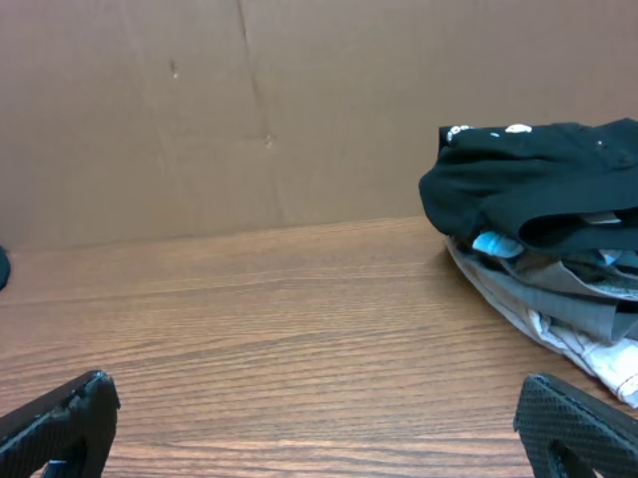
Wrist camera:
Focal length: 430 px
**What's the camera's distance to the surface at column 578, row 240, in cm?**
28.2

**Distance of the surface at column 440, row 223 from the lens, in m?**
0.408

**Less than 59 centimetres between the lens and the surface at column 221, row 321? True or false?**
true

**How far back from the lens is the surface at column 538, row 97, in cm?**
54.3

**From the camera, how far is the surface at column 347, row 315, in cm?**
43.3

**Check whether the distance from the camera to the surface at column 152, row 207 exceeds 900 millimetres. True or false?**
false

